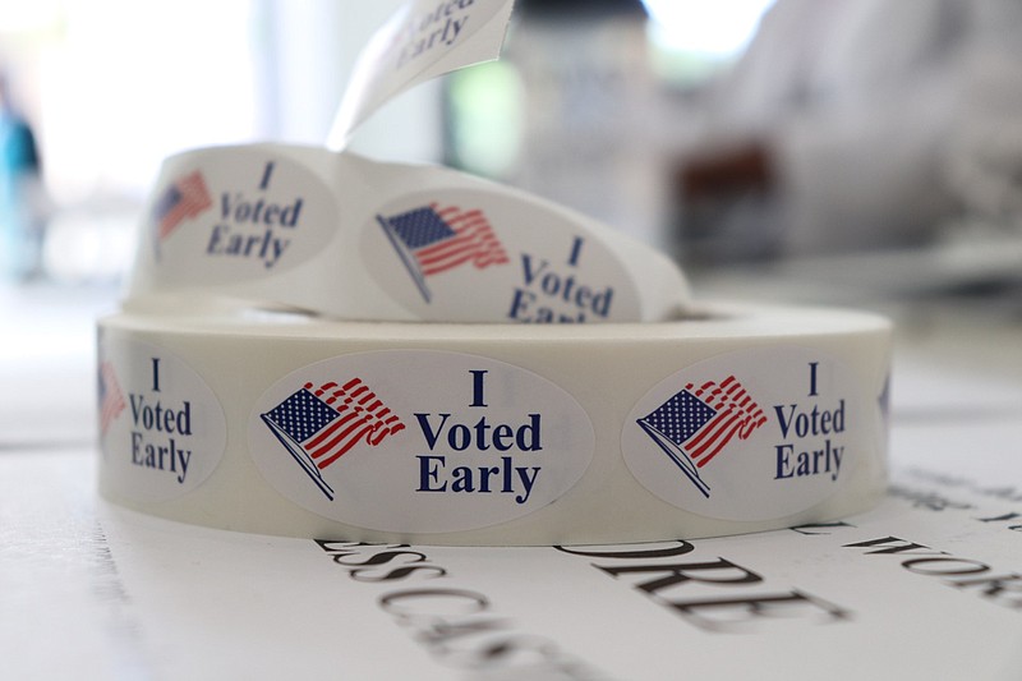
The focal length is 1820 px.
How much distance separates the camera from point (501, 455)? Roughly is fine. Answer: approximately 27 centimeters
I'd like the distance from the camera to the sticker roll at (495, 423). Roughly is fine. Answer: approximately 27 centimeters
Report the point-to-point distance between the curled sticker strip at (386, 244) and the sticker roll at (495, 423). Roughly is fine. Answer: approximately 5 centimeters
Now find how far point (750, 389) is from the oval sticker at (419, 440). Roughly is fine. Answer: approximately 5 centimeters
